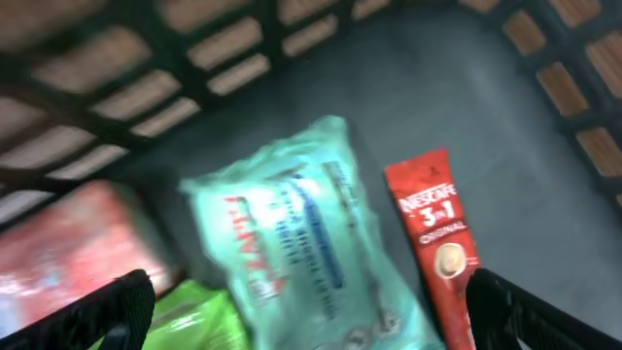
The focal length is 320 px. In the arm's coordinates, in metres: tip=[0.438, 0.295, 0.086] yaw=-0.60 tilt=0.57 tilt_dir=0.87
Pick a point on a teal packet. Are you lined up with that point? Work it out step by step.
Teal packet: pixel (286, 218)
Spot straight below the gripper: (304, 267)
Offset right in the image ≈ -0.009 m
Offset up in the image ≈ 0.020 m
Image right, in the arm's axes = (cos(yaw), sin(yaw)) = (cos(-0.60), sin(-0.60)) = (0.825, -0.565)
Image up, in the arm's axes = (-sin(yaw), cos(yaw)) = (0.565, 0.825)
Move = offset right × image right + offset up × image up = -0.009 × (0.825, -0.565) + 0.020 × (0.565, 0.825) = (0.004, 0.022) m
Goal = tip + move = (0.438, 0.295) + (0.004, 0.022) = (0.442, 0.317) m
Distance to move = √(0.004² + 0.022²) = 0.022 m
Lined up (within 0.02 m)? 0.022 ≥ 0.02, so no
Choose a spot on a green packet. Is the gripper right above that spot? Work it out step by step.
Green packet: pixel (195, 321)
Spot straight below the gripper: (304, 267)
Offset right in the image ≈ -0.047 m
Offset up in the image ≈ -0.025 m
Image right, in the arm's axes = (cos(yaw), sin(yaw)) = (cos(-0.60), sin(-0.60)) = (0.825, -0.565)
Image up, in the arm's axes = (-sin(yaw), cos(yaw)) = (0.565, 0.825)
Move = offset right × image right + offset up × image up = -0.047 × (0.825, -0.565) + (-0.025) × (0.565, 0.825) = (-0.053, 0.006) m
Goal = tip + move = (0.438, 0.295) + (-0.053, 0.006) = (0.385, 0.301) m
Distance to move = √((-0.053)² + 0.006²) = 0.053 m
Lined up (within 0.02 m)? 0.053 ≥ 0.02, so no
